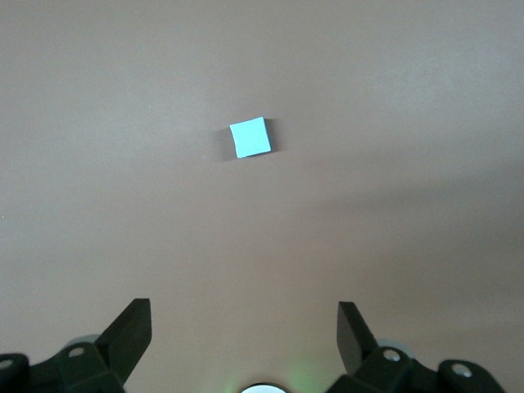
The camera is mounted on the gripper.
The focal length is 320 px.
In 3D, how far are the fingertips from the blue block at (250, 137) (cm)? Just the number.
42.2

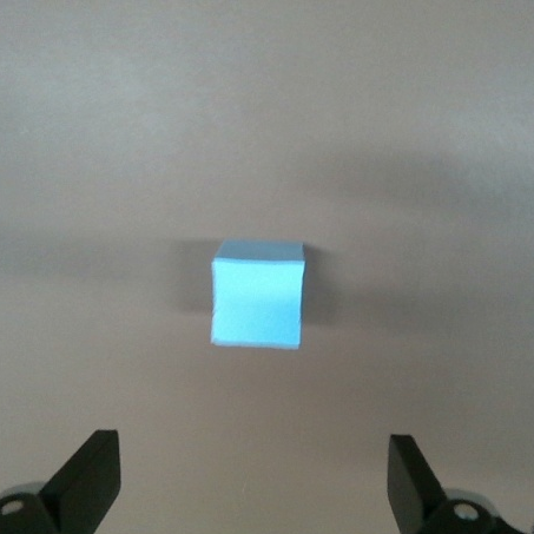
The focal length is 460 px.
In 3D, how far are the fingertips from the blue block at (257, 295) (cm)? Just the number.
14.3

